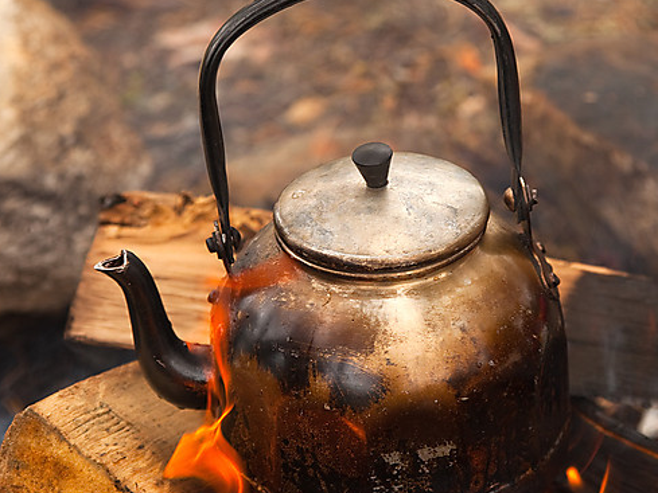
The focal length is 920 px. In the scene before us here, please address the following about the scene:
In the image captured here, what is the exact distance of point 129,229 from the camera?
288 centimetres

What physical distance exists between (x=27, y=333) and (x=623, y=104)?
2.62m

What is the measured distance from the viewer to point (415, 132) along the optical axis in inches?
184

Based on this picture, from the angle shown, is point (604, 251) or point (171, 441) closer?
point (171, 441)

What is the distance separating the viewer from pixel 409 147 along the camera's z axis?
4.46 meters

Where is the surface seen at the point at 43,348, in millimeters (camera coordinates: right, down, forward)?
(-1106, 399, 3634)

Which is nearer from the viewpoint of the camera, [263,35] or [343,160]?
[343,160]

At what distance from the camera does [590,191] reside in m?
3.72

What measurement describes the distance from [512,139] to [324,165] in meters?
0.42

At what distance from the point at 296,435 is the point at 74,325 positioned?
44.5 inches

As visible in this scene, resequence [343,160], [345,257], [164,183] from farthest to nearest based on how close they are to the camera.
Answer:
[164,183] > [343,160] > [345,257]

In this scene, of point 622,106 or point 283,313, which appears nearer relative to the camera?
point 283,313

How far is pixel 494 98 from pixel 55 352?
229cm

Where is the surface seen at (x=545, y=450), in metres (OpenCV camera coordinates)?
(0.47, 0.45, 1.96)

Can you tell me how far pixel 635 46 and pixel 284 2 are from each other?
3.10 metres

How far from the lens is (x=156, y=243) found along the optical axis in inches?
112

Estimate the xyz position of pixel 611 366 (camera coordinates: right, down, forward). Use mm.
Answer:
(805, 341, 2555)

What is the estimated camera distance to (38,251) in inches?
137

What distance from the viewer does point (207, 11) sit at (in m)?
6.05

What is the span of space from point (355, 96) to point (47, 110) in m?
1.99

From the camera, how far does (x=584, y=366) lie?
2.55m

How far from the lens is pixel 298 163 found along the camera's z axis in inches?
173

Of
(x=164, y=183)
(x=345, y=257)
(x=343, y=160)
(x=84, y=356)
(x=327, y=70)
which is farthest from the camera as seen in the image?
(x=327, y=70)
